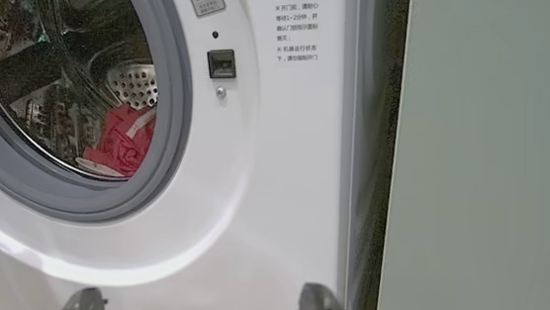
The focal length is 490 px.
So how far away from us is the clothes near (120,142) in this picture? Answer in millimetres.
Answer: approx. 628 mm
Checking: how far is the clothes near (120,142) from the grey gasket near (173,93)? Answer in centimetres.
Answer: approx. 24.2 cm
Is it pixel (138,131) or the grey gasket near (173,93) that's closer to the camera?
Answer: the grey gasket near (173,93)
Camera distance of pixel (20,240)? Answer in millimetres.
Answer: approx. 563 mm
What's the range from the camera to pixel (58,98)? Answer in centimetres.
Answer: approx. 72.4 cm
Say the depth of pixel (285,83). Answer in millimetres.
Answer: approx. 374 mm
